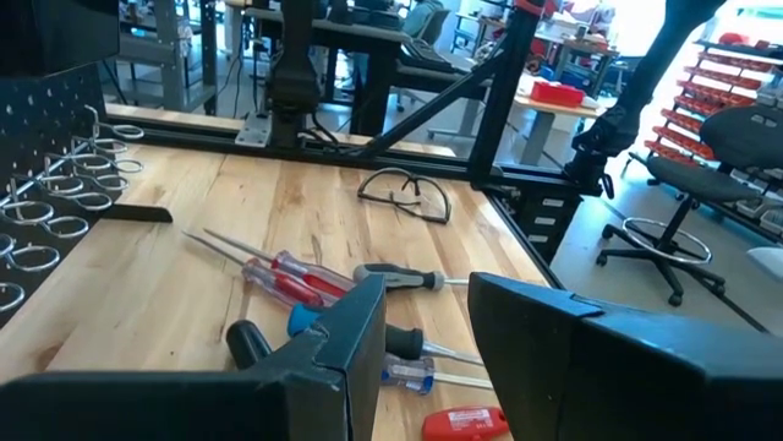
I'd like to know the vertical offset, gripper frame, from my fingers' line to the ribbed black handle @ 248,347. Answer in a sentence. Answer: To bring the jaws onto the ribbed black handle @ 248,347 vertically in the wrist view, the gripper should travel 145 millimeters down.
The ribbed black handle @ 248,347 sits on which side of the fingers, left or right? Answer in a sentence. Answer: In this image, the ribbed black handle @ 248,347 sits on the gripper's left.
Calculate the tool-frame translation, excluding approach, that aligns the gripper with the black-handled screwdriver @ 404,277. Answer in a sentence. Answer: In the gripper's frame, pointing the fingers straight at the black-handled screwdriver @ 404,277 calls for a shift of 1 millimeter left and 151 millimeters down.
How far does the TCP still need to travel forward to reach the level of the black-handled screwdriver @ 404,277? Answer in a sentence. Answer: For the fingertips to be even with the black-handled screwdriver @ 404,277, the arm must advance 299 millimeters.
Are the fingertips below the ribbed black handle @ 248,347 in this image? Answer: No.
